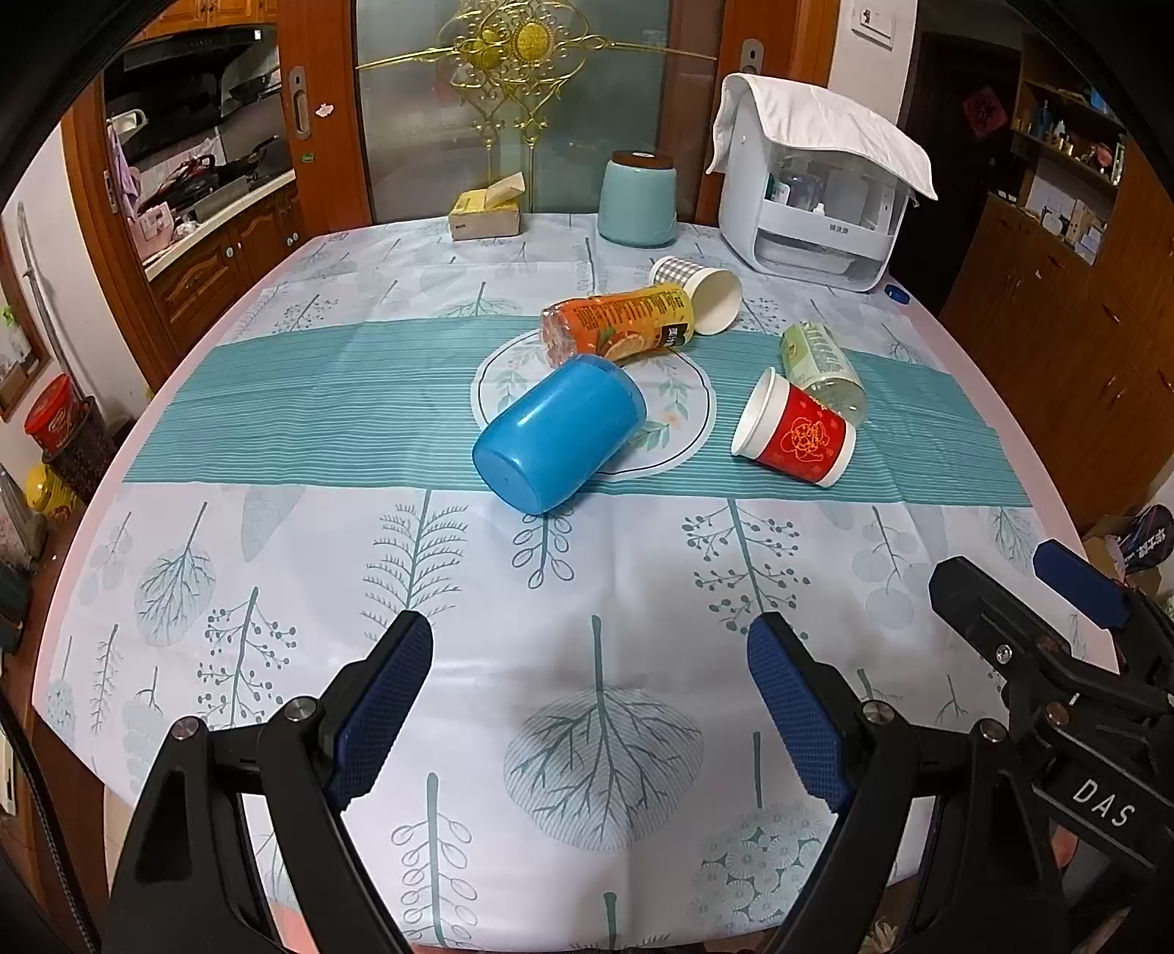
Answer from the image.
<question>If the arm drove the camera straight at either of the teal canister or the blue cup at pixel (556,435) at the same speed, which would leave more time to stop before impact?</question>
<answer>The teal canister</answer>
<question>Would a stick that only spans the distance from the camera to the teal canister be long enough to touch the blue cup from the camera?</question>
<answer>Yes</answer>
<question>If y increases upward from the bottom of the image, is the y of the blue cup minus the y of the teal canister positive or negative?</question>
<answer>Negative</answer>
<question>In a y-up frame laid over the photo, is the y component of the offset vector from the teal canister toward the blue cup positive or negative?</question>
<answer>Negative</answer>
